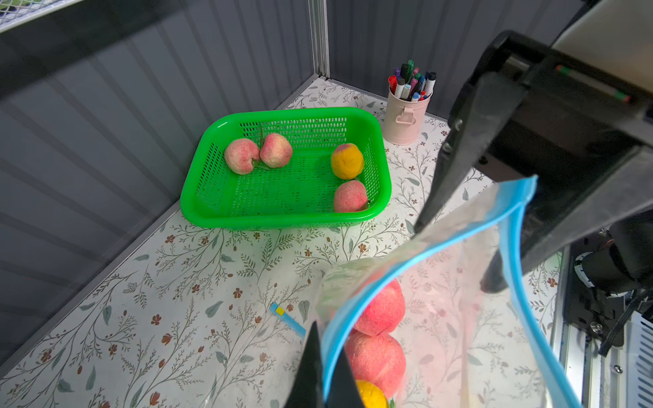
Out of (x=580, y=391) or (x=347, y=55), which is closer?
(x=580, y=391)

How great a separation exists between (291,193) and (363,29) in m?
0.476

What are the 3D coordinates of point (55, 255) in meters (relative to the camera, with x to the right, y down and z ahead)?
(-0.455, 0.082, 0.384)

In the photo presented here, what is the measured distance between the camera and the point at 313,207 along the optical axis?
0.488 meters

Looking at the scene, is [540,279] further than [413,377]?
Yes

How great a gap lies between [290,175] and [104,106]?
32.9 cm

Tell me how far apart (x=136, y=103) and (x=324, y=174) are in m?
0.364

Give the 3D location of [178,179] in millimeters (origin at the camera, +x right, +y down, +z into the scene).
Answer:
(-330, -50, 509)

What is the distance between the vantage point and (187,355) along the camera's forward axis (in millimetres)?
368

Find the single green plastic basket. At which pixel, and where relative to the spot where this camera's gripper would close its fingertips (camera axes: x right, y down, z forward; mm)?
(282, 222), offset (-71, -21, 278)

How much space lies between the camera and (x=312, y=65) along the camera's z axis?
2.478 feet

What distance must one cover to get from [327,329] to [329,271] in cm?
34.1

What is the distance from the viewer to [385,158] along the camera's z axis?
1.394 ft

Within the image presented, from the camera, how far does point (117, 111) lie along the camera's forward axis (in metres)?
0.374

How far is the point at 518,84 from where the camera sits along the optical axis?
11.0 cm

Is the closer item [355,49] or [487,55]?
[487,55]

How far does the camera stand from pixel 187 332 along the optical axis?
0.385 meters

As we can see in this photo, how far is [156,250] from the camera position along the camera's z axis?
463 mm
